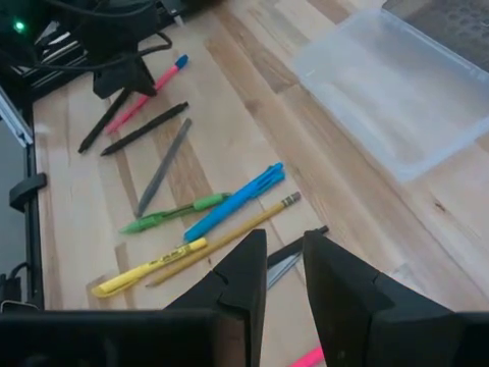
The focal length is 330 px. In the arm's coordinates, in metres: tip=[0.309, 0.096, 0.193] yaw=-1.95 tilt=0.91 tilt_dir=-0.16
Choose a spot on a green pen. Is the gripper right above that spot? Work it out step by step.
Green pen: at (154, 219)
Going straight down, the gripper lands at: (330, 326)
Offset right in the picture ≈ -0.188 m
Offset up in the picture ≈ 0.120 m
Picture right, in the arm's axes = (cos(yaw), sin(yaw)) = (cos(-1.95), sin(-1.95)) = (-0.370, -0.929)
Picture up, in the arm's axes = (-sin(yaw), cos(yaw)) = (0.929, -0.370)
Move = offset right * picture right + offset up * picture up = -0.188 * (-0.370, -0.929) + 0.120 * (0.929, -0.370) = (0.181, 0.130) m
Goal = tip + move = (0.309, 0.096) + (0.181, 0.130) = (0.490, 0.226) m
Distance to move = sqrt(0.181^2 + 0.130^2) = 0.223 m
Lined up (within 0.02 m)? 0.223 >= 0.02, so no
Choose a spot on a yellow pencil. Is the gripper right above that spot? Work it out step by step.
Yellow pencil: at (199, 255)
Going straight down, the gripper lands at: (330, 326)
Offset right in the picture ≈ -0.128 m
Offset up in the picture ≈ 0.074 m
Picture right, in the arm's axes = (cos(yaw), sin(yaw)) = (cos(-1.95), sin(-1.95)) = (-0.370, -0.929)
Picture up, in the arm's axes = (-sin(yaw), cos(yaw)) = (0.929, -0.370)
Move = offset right * picture right + offset up * picture up = -0.128 * (-0.370, -0.929) + 0.074 * (0.929, -0.370) = (0.116, 0.092) m
Goal = tip + move = (0.309, 0.096) + (0.116, 0.092) = (0.425, 0.188) m
Distance to move = sqrt(0.116^2 + 0.092^2) = 0.148 m
Lined up (within 0.02 m)? 0.148 >= 0.02, so no
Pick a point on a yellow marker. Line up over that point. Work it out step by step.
Yellow marker: at (111, 286)
Going straight down, the gripper lands at: (330, 326)
Offset right in the picture ≈ -0.226 m
Offset up in the picture ≈ 0.044 m
Picture right, in the arm's axes = (cos(yaw), sin(yaw)) = (cos(-1.95), sin(-1.95)) = (-0.370, -0.929)
Picture up, in the arm's axes = (-sin(yaw), cos(yaw)) = (0.929, -0.370)
Move = offset right * picture right + offset up * picture up = -0.226 * (-0.370, -0.929) + 0.044 * (0.929, -0.370) = (0.124, 0.194) m
Goal = tip + move = (0.309, 0.096) + (0.124, 0.194) = (0.433, 0.290) m
Distance to move = sqrt(0.124^2 + 0.194^2) = 0.230 m
Lined up to begin with (within 0.02 m)? 0.230 >= 0.02, so no
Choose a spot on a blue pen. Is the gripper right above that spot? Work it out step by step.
Blue pen: at (256, 188)
Going straight down, the gripper lands at: (330, 326)
Offset right in the picture ≈ -0.063 m
Offset up in the picture ≈ 0.143 m
Picture right, in the arm's axes = (cos(yaw), sin(yaw)) = (cos(-1.95), sin(-1.95)) = (-0.370, -0.929)
Picture up, in the arm's axes = (-sin(yaw), cos(yaw)) = (0.929, -0.370)
Move = offset right * picture right + offset up * picture up = -0.063 * (-0.370, -0.929) + 0.143 * (0.929, -0.370) = (0.156, 0.006) m
Goal = tip + move = (0.309, 0.096) + (0.156, 0.006) = (0.465, 0.102) m
Distance to move = sqrt(0.156^2 + 0.006^2) = 0.156 m
Lined up (within 0.02 m)? 0.156 >= 0.02, so no
